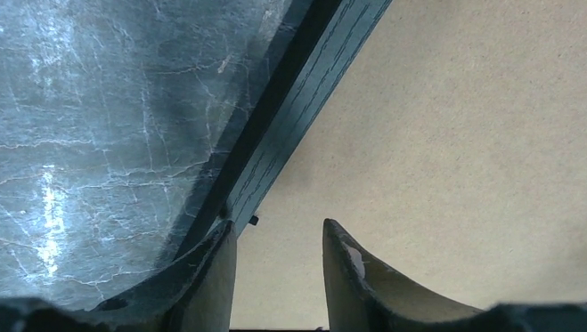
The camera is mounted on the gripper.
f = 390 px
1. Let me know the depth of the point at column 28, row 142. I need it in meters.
0.123 meters
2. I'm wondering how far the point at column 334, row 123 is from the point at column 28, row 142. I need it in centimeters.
10.8 centimeters
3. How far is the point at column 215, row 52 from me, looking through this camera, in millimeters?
123 millimeters
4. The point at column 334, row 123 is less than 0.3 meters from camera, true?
yes
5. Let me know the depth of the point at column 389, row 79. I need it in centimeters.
14.6 centimeters
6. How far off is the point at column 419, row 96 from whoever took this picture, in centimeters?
15.5 centimeters
